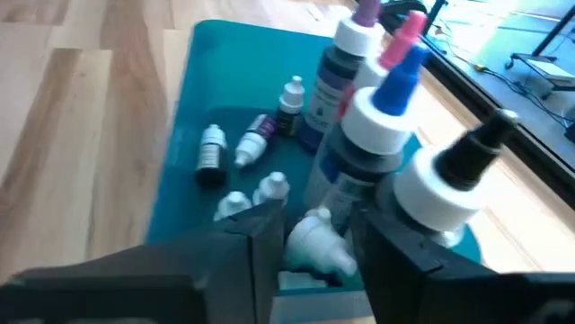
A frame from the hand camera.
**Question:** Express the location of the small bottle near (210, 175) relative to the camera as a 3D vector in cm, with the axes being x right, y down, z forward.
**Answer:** (-5.1, 0.7, 18.0)

